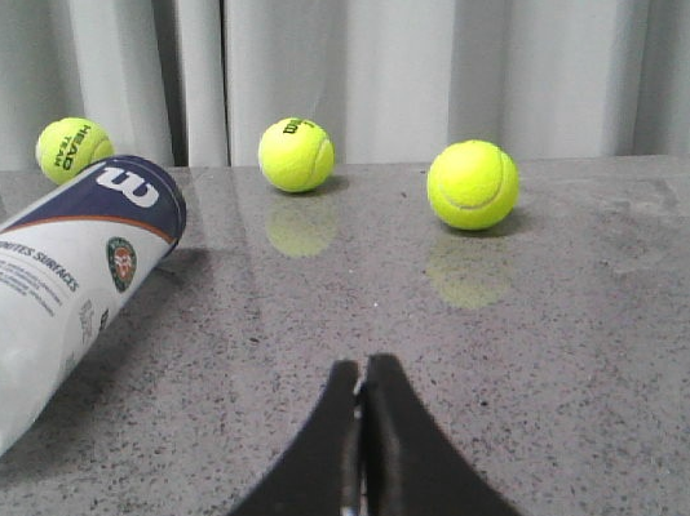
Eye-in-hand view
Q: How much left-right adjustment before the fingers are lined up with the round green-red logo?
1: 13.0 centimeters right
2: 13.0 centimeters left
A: 2
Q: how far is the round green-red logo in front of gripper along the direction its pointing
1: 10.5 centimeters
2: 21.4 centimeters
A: 2
